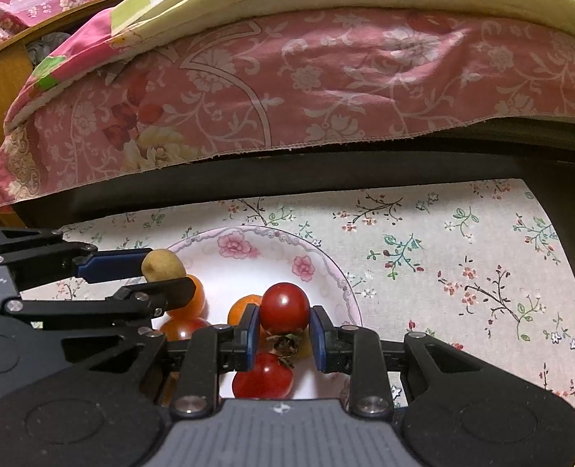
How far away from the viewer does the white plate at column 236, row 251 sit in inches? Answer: 8.9 inches
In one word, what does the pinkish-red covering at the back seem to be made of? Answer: Fabric
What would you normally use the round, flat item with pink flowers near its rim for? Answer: Serving or holding food
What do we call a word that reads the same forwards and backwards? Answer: A word that reads the same in both directions is called a palindrome.
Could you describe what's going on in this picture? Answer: Black gripper parts reach in from the bottom and left over a plate of small red and orange tomato-like fruits, with one red fruit up between the gripper's tips. The plate sits on a pale surface with a pattern of flowers and vines. Behind it is a dark edge and a pinkish-red floral covering.
